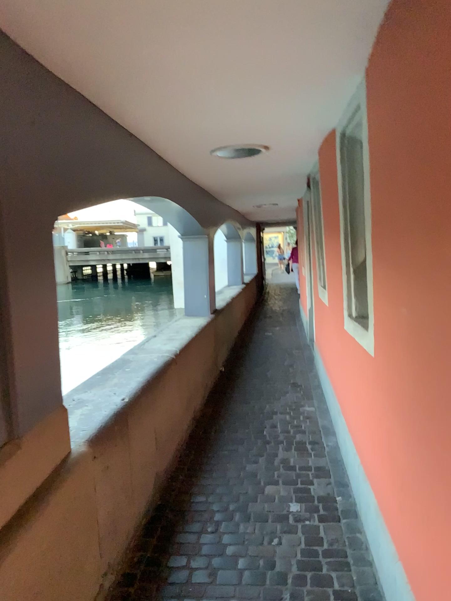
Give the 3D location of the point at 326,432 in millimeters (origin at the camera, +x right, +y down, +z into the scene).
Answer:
(733, 993, 3604)

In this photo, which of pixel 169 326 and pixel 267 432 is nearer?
pixel 267 432

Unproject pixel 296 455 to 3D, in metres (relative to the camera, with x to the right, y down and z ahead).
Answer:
(0.47, 1.05, 3.27)

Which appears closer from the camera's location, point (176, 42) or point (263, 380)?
point (176, 42)

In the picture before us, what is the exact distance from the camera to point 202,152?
3.29m

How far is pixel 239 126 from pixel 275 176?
1847 mm

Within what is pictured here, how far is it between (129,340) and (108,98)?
2.22 meters

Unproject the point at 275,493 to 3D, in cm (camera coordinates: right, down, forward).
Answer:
(28, 111, 280)

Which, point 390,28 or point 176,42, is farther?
point 176,42

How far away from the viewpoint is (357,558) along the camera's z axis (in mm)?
2203

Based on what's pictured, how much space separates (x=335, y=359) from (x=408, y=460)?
1938mm

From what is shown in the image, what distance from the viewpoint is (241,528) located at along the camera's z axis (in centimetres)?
247

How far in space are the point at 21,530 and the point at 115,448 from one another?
32.7 inches

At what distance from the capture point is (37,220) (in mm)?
1645

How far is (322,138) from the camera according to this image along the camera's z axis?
3.02 m

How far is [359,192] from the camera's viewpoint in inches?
105

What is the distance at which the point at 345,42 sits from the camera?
65.9 inches

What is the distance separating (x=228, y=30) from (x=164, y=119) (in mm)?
940

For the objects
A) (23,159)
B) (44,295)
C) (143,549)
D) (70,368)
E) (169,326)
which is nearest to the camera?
(23,159)

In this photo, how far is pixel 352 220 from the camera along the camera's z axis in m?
2.86

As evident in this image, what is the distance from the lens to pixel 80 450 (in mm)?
1938

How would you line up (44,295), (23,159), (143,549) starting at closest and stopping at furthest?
1. (23,159)
2. (44,295)
3. (143,549)

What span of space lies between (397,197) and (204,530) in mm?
1858
